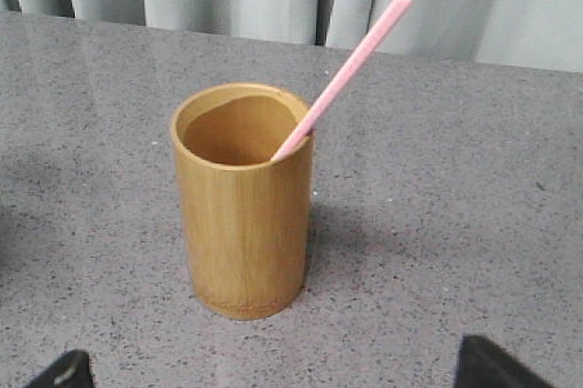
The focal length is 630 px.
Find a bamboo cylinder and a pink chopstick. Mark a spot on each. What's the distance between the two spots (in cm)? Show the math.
Bamboo cylinder: at (244, 203), depth ≈ 33.6 cm
Pink chopstick: at (401, 0), depth ≈ 27.9 cm
Offset across the image ≈ 11.3 cm
Depth offset = 33.6 - 27.9 = 5.7 cm
Straight-line distance = sqrt(offset across the image^2 + depth offset^2) = sqrt(11.3^2 + 5.7^2) = 12.7 cm
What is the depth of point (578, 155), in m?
0.545
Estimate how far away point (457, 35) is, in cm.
67.6
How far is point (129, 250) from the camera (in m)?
0.456
